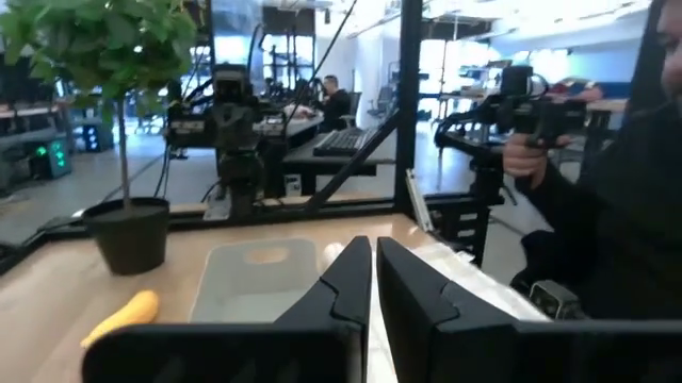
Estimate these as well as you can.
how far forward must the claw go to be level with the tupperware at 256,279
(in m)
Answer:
0.31
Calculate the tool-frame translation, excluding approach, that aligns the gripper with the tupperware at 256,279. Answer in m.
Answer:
left: 0.13; down: 0.21
